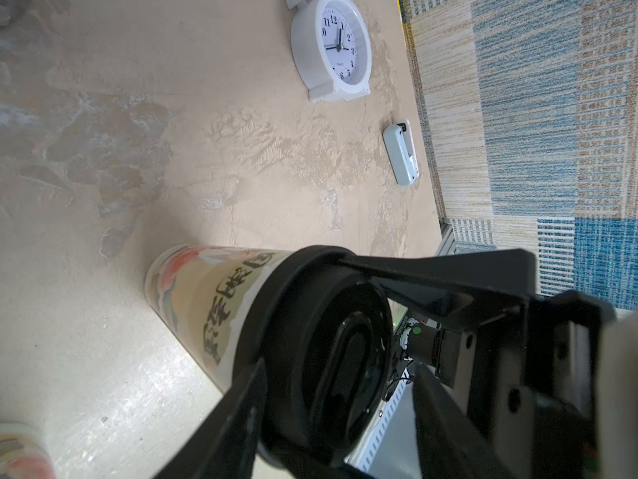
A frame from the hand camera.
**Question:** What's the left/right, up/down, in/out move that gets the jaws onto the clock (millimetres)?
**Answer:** Move 8 mm to the left, 111 mm up and 301 mm forward.

